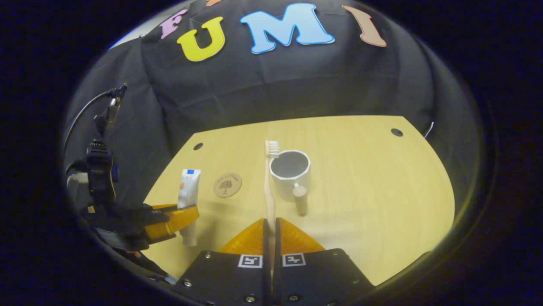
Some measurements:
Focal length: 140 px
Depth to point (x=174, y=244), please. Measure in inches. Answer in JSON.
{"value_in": 8.8}

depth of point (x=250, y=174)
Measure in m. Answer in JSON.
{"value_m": 0.397}

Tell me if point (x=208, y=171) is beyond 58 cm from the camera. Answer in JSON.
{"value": false}

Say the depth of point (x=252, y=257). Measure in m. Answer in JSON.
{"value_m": 0.068}

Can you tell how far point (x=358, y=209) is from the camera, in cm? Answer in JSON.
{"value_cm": 23.5}

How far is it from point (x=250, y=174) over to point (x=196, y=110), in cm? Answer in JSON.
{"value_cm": 60.8}

